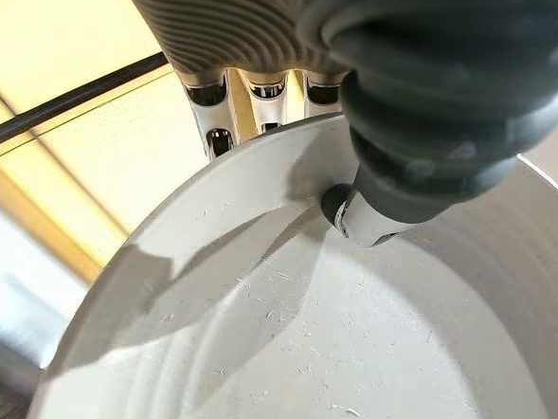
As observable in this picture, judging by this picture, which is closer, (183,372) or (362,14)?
(362,14)

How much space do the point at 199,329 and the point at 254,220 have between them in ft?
0.143

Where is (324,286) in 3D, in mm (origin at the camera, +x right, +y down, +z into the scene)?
(17, 30, 111)

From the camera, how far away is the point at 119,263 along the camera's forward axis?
8.4 centimetres

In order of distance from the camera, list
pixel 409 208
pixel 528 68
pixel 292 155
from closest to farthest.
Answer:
pixel 528 68 → pixel 409 208 → pixel 292 155

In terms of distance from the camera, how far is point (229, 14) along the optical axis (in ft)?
0.230

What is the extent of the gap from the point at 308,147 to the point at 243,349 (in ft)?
0.245

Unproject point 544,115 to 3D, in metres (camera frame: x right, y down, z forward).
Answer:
(0.045, -0.016, 0.050)

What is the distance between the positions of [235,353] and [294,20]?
0.100m

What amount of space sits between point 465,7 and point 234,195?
7.4 cm

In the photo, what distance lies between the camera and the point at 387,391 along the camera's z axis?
10.1 centimetres

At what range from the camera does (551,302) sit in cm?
11.6

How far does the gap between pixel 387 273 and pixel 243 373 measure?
0.221 feet

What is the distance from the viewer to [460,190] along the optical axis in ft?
0.202

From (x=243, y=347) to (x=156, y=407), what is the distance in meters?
0.032

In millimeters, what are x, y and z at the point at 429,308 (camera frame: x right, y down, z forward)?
(62, 41, 119)

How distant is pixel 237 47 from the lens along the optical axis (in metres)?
0.081

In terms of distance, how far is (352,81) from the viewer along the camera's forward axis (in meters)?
0.064

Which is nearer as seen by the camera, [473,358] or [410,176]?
[410,176]

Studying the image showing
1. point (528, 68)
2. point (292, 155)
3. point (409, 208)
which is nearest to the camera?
point (528, 68)

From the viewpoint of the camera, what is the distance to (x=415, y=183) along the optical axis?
64 mm

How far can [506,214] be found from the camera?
0.390 ft
